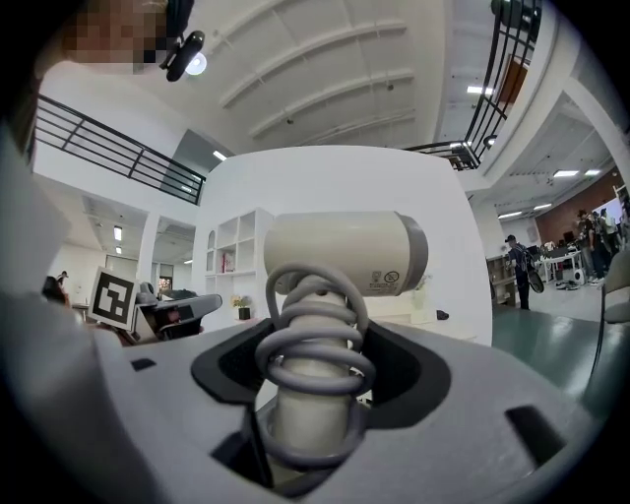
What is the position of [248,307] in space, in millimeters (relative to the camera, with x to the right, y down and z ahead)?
(-679, 602, 1361)

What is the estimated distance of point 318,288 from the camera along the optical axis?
9.3cm

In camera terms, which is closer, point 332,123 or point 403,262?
point 403,262

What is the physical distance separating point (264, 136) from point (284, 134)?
2.476 feet

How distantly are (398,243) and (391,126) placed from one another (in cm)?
633.9

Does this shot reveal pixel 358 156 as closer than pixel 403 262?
No

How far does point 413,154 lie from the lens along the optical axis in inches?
43.48

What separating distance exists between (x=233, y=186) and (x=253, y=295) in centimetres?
178.4

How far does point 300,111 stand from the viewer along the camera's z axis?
3.727m

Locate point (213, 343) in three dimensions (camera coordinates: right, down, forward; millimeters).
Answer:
(-53, 49, 60)

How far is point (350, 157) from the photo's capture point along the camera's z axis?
1.355 metres

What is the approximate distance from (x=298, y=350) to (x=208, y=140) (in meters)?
5.495

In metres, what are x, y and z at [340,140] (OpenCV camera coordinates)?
(0.901, -4.021, 4.773)

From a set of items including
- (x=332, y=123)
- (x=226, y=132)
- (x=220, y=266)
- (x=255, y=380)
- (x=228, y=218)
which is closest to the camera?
(x=255, y=380)

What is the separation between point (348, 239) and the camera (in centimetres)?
10.4

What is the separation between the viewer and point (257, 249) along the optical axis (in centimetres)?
129.3

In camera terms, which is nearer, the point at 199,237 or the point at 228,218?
the point at 228,218

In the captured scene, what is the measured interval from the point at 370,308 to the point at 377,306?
0.052 metres

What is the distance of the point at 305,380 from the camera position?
0.061 meters

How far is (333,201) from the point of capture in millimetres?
1316

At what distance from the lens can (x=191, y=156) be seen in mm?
3536

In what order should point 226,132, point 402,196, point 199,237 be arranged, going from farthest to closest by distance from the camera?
point 226,132, point 199,237, point 402,196

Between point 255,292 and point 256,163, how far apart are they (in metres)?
1.864
